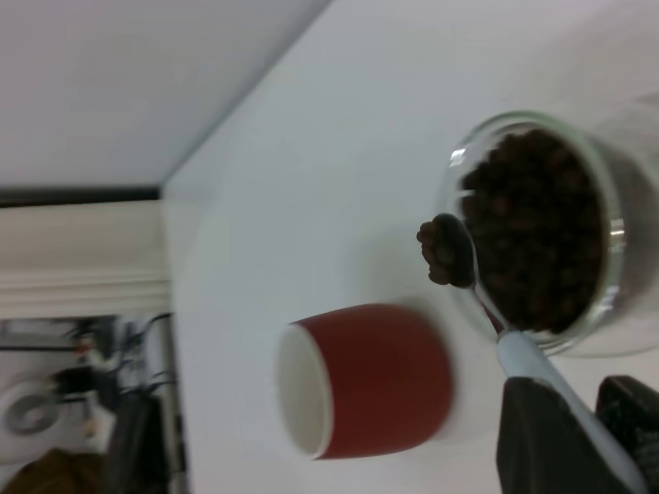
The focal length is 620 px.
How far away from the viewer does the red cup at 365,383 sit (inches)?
13.7 inches
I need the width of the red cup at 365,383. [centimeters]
10.9 centimeters
